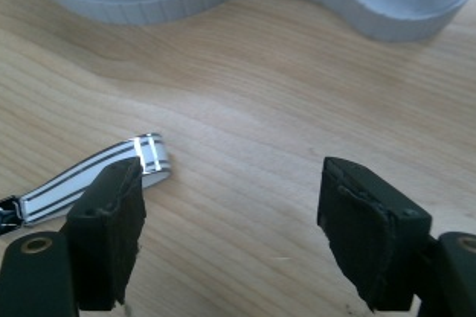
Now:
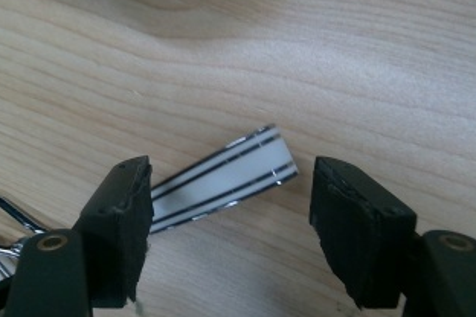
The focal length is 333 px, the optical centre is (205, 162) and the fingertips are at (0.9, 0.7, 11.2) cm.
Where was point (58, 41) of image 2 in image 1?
[23, 67]
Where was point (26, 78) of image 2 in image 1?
out of view
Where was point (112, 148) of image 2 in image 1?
[42, 149]
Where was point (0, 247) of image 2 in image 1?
out of view
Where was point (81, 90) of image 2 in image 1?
[30, 103]
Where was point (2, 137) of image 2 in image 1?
out of view
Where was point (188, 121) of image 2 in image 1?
[105, 135]
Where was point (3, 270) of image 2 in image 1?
out of view
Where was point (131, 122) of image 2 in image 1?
[63, 131]
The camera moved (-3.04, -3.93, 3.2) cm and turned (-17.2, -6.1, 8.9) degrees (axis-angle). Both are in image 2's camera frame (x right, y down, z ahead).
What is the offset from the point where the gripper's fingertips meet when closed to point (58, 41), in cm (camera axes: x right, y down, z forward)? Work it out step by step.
Same point in image 1: (23, 67)
Lens distortion: small
Without the rotation = (23, 67) rotated by (17.2, 6.1, -8.9) degrees = (26, -14)
Parallax in y = -14 - 41 = -55 px
Pixels from centre = -14 - 162 = -176 px
Depth = (focal length * move down - pixels from centre * move ahead) / parallax = (333 * (-3.93) - (-176) * 3.2) / (-55) = (-1308.69 - (-563.2)) / (-55) = -745.49 / (-55) = 13.6 cm
Right of the camera = (x - centre x) * depth / focal length = (58 - 205) * 13.6 / 333 = -6.0 cm
Down from the camera = (y - centre y) * depth / focal length = (41 - 162) * 13.6 / 333 = -4.9 cm
From the fingertips = (right, down, depth) - fingertips = (-6.0, -4.9, 13.6) - (0.9, 0.7, 11.2) = (-6.9, -5.6, 2.4) cm
Between the fingers? no
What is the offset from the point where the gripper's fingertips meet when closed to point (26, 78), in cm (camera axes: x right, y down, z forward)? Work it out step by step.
Same point in image 1: out of view, so can't triangulate
Depth ≈ 13.8 cm
Right of the camera = (x - centre x) * depth / focal length = (26 - 205) * 13.8 / 333 = -7.4 cm
Down from the camera = (y - centre y) * depth / focal length = (78 - 162) * 13.8 / 333 = -3.5 cm
From the fingertips = (right, down, depth) - fingertips = (-7.4, -3.5, 13.8) - (0.9, 0.7, 11.2) = (-8.3, -4.2, 2.6) cm
Between the fingers? no
